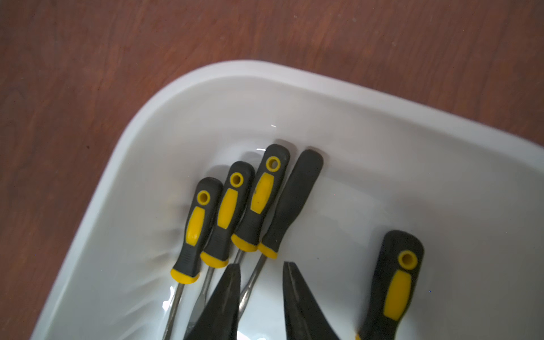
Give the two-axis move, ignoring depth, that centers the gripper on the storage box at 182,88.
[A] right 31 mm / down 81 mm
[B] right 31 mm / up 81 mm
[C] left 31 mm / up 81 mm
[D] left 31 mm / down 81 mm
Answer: [C]
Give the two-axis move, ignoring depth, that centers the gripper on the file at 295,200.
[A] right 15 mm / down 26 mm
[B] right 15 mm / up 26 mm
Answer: [B]
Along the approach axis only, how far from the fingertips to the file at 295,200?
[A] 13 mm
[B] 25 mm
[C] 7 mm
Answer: [B]
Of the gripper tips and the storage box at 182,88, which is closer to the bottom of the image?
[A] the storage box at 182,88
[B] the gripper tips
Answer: [B]
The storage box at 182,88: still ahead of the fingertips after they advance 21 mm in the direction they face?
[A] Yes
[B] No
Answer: [B]
